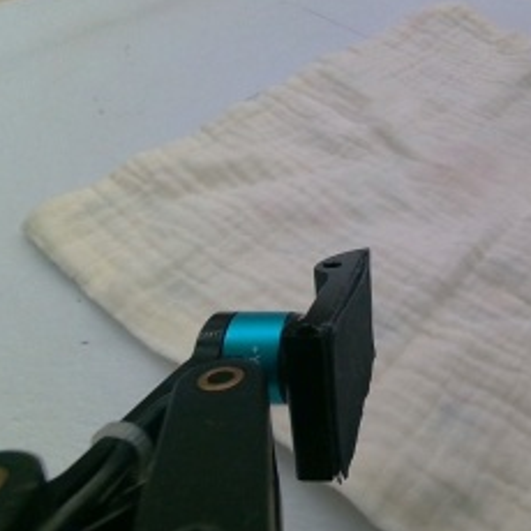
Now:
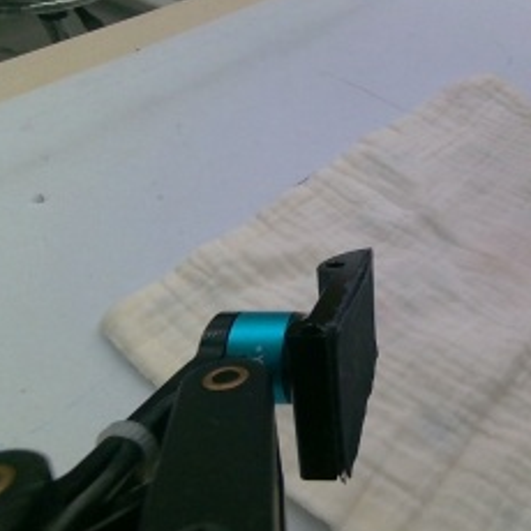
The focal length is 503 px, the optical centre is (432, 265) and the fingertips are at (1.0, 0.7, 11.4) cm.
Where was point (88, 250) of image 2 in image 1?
[18, 157]
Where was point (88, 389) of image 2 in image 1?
[7, 286]
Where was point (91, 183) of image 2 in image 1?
[27, 97]
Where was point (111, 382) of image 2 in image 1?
[32, 280]
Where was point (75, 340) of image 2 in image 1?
out of view
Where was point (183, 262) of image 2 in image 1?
[118, 168]
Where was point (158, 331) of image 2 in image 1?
[85, 232]
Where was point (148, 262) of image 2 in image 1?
[81, 168]
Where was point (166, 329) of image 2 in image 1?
[95, 231]
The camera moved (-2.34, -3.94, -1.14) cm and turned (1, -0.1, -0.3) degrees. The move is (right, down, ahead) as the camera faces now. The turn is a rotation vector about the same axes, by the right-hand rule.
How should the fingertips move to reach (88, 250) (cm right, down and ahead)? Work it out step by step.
Same point in image 1: (18, 157)
Lens distortion: small
With the camera's turn undone = (18, 157) rotated by (-1, 0.1, 0.3) degrees = (22, 164)
Disparity in y = 164 - 250 = -86 px
Pixels from centre = 164 - 265 = -101 px
Depth = (focal length * move down - pixels from centre * move ahead) / disparity = (503 * (-3.94) - (-101) * (-1.14)) / (-86) = (-1981.82 - 115.14) / (-86) = -2096.96 / (-86) = 24.4 cm
Right of the camera = (x - centre x) * depth / focal length = (88 - 432) * 24.4 / 503 = -16.7 cm
Down from the camera = (y - centre y) * depth / focal length = (250 - 265) * 24.4 / 503 = -0.7 cm
Offset = (right, down, depth) - fingertips = (-16.7, -0.7, 24.4) - (1.0, 0.7, 11.4) = (-17.7, -1.4, 13.0) cm
Would the fingertips close on that exact spot? no
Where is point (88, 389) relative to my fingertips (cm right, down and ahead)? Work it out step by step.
Same point in image 1: (7, 286)
Lens distortion: small
With the camera's turn undone = (7, 286) rotated by (-1, 0.1, 0.3) degrees = (8, 293)
Disparity in y = 293 - 389 = -96 px
Pixels from centre = 293 - 265 = 28 px
Depth = (focal length * move down - pixels from centre * move ahead) / disparity = (503 * (-3.94) - 28 * (-1.14)) / (-96) = (-1981.82 - (-31.92)) / (-96) = -1949.9 / (-96) = 20.3 cm
Right of the camera = (x - centre x) * depth / focal length = (88 - 432) * 20.3 / 503 = -13.9 cm
Down from the camera = (y - centre y) * depth / focal length = (389 - 265) * 20.3 / 503 = 5.0 cm
Offset = (right, down, depth) - fingertips = (-13.9, 5.0, 20.3) - (1.0, 0.7, 11.4) = (-14.9, 4.3, 8.9) cm
Would the fingertips close on that exact spot? no
